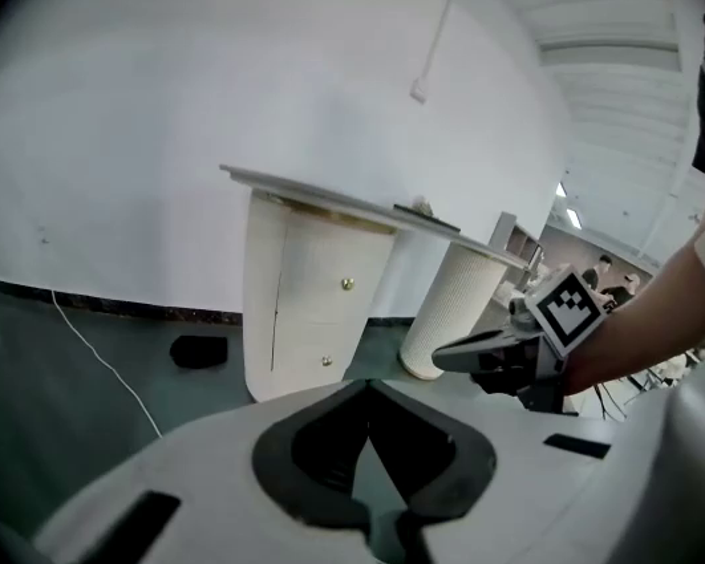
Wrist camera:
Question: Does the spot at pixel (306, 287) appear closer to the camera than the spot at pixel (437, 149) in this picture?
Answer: Yes.

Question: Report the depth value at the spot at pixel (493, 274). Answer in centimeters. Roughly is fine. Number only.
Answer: 74

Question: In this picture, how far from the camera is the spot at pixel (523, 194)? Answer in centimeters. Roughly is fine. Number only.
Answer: 126

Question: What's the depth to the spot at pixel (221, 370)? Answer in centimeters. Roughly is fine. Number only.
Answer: 72

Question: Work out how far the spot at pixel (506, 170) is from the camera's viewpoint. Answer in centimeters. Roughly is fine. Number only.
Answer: 108

